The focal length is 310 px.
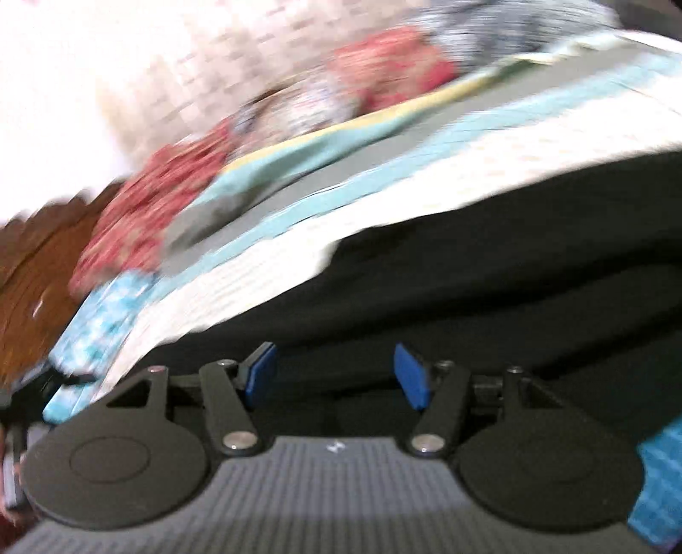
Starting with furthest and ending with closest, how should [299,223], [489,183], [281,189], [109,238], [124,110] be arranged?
[124,110] > [109,238] > [281,189] > [299,223] > [489,183]

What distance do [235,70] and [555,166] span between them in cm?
128.8

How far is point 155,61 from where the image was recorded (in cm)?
102.9

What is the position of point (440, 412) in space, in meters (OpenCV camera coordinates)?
(0.024, 0.032, 0.066)

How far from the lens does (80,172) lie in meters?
1.04

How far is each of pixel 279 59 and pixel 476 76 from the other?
0.90 metres

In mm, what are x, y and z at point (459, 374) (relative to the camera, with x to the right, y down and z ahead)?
(36, 29, 84)

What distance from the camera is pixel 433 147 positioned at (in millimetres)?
489

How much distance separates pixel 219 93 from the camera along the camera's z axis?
116.8 centimetres

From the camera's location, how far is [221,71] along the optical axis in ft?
3.61

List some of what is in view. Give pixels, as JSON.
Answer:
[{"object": "black pants", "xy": [490, 273]}, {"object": "brown wooden headboard", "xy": [34, 264]}]

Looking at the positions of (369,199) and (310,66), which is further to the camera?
(310,66)

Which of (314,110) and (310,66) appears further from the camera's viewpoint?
(310,66)

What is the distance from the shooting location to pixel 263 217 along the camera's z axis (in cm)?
68.7

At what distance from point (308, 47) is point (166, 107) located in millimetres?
713

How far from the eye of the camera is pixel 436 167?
44.6 centimetres

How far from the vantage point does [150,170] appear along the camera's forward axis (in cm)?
106.7

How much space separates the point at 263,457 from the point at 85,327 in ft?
3.16
